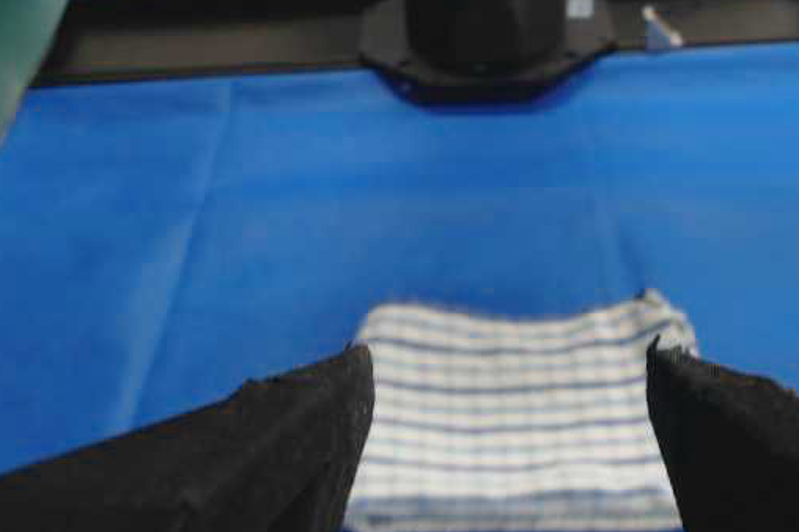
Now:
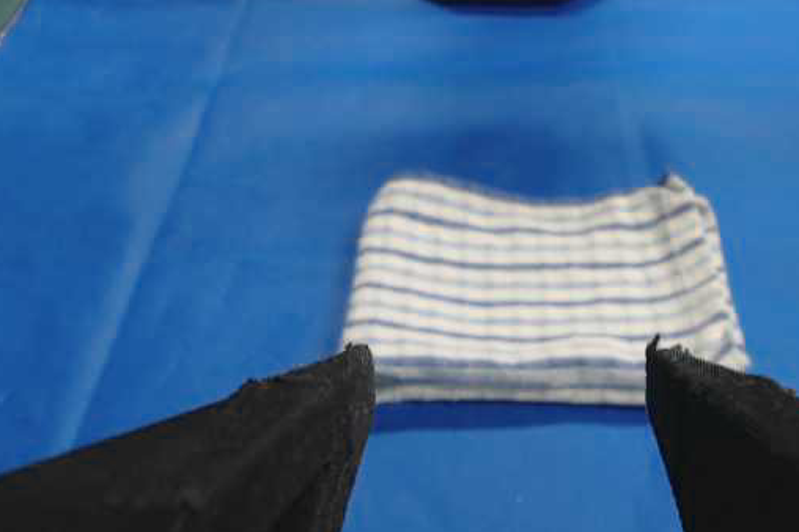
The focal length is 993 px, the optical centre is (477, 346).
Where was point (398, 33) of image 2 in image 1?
[378, 140]
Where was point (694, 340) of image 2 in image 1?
hidden
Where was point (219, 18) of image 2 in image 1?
[203, 129]
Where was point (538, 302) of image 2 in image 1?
[525, 428]
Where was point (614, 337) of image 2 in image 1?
[600, 463]
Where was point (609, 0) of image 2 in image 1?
[582, 96]
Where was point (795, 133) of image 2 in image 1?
[767, 231]
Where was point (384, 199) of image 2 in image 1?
[371, 325]
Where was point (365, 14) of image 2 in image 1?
[345, 120]
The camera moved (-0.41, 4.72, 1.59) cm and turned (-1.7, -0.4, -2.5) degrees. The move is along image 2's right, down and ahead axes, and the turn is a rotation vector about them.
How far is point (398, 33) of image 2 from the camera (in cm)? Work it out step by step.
Match in image 1: (378, 140)
Lens distortion: small
With the camera's turn undone = (378, 140) rotated by (1.7, 0.4, 2.5) degrees = (394, 105)
Disparity in y = 105 - 33 = 72 px
Pixels from centre = 105 - 346 = -241 px
Depth = (focal length * move down - pixels from centre * move ahead) / disparity = (993 * 4.72 - (-241) * 1.59) / 72 = (4686.96 - (-383.19)) / 72 = 5070.15 / 72 = 70.4 cm
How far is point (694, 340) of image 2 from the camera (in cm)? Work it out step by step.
Match in image 1: hidden, so can't triangulate
Depth by eye: about 44.6 cm
